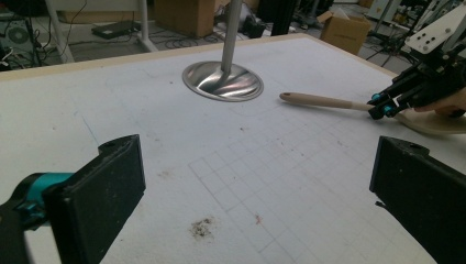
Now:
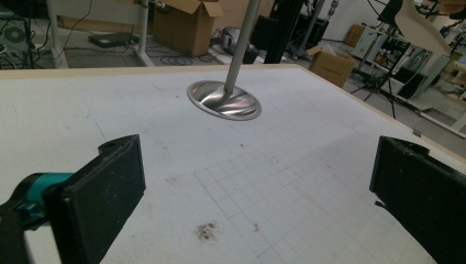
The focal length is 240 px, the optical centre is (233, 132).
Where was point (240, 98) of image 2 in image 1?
[241, 78]
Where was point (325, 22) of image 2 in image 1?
out of view
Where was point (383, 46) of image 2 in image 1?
[402, 3]
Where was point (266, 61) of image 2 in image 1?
[273, 33]
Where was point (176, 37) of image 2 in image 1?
[178, 20]
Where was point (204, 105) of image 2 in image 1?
[201, 88]
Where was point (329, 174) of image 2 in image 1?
[340, 152]
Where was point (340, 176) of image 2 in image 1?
[353, 153]
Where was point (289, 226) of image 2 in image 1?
[295, 214]
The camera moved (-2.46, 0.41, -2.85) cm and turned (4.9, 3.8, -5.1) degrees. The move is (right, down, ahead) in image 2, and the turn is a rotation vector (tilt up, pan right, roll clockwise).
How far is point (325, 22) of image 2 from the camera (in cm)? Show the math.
Same point in image 1: out of view, so can't triangulate
Depth ≈ 359.0 cm
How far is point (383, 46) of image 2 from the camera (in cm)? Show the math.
Same point in image 1: (402, 3)
Lens distortion: small
With the camera's turn undone = (402, 3) rotated by (-4.9, -3.8, 5.1) degrees = (382, 47)
Shift in x = 382 - 383 = -1 px, too small to triangulate
Depth ≈ 368.2 cm
